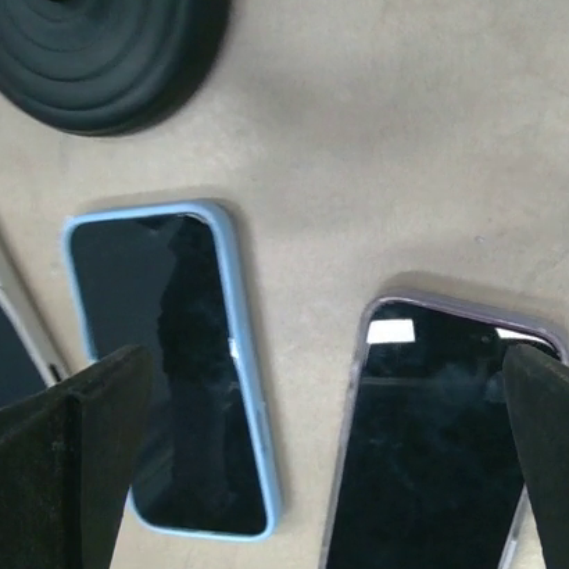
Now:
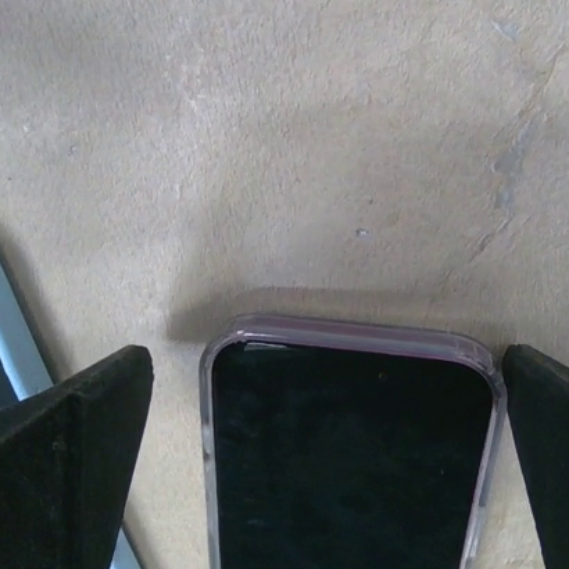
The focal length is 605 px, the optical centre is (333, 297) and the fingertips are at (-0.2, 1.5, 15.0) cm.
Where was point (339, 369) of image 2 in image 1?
[454, 329]
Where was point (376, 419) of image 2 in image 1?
[475, 370]
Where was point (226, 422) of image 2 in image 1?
[371, 360]
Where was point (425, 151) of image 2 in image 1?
[530, 190]
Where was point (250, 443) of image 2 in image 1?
[385, 378]
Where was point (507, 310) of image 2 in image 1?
out of view
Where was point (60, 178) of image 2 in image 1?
[286, 182]
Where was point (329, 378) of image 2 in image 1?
[446, 335]
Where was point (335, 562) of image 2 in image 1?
[428, 481]
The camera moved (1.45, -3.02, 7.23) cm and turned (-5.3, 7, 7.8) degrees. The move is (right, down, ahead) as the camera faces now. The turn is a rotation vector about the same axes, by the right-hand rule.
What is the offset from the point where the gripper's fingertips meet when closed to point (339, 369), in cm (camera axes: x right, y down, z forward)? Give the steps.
Same point in image 1: (454, 329)
Lens distortion: small
With the camera's turn undone = (454, 329) rotated by (5.3, -7, -7.8) degrees = (378, 262)
Parallax in y = 262 - 369 = -107 px
Pixels from centre = 262 - 297 = -35 px
Depth = (focal length * move down - pixels from centre * move ahead) / parallax = (605 * (-3.02) - (-35) * 7.23) / (-107) = (-1827.1 - (-253.05)) / (-107) = -1574.05 / (-107) = 14.7 cm
Right of the camera = (x - centre x) * depth / focal length = (339 - 333) * 14.7 / 605 = 0.1 cm
Down from the camera = (y - centre y) * depth / focal length = (369 - 297) * 14.7 / 605 = 1.7 cm
From the fingertips = (right, down, depth) - fingertips = (0.1, 1.7, 14.7) - (-0.2, 1.5, 15.0) = (0.3, 0.2, -0.3) cm
Between the fingers? yes
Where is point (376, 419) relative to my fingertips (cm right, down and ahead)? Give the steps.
Same point in image 1: (475, 370)
Lens distortion: small
With the camera's turn undone = (475, 370) rotated by (5.3, -7, -7.8) degrees = (403, 298)
Parallax in y = 298 - 419 = -121 px
Pixels from centre = 298 - 297 = 1 px
Depth = (focal length * move down - pixels from centre * move ahead) / parallax = (605 * (-3.02) - 1 * 7.23) / (-121) = (-1827.1 - 7.23) / (-121) = -1834.33 / (-121) = 15.2 cm
Right of the camera = (x - centre x) * depth / focal length = (376 - 333) * 15.2 / 605 = 1.1 cm
Down from the camera = (y - centre y) * depth / focal length = (419 - 297) * 15.2 / 605 = 3.1 cm
From the fingertips = (right, down, depth) - fingertips = (1.1, 3.1, 15.2) - (-0.2, 1.5, 15.0) = (1.3, 1.6, 0.2) cm
Between the fingers? maybe
